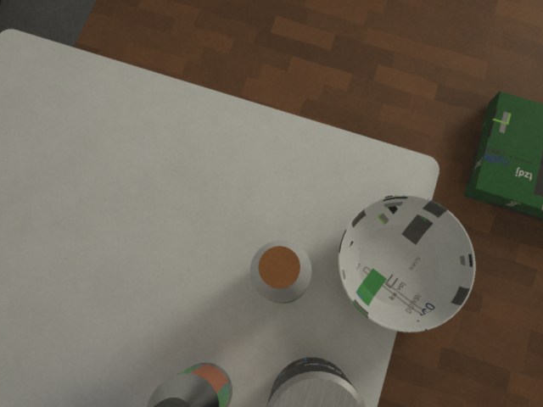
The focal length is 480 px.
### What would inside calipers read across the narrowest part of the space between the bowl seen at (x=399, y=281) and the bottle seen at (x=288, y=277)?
approx. 2.5 centimetres

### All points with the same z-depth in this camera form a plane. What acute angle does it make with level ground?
approx. 13°

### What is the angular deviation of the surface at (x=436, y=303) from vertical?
approx. 45°

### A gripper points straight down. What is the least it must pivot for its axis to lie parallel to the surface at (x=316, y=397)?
approx. 90°

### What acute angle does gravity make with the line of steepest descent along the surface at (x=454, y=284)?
approx. 39°

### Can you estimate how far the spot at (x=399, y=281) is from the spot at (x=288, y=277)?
approx. 14.8 centimetres

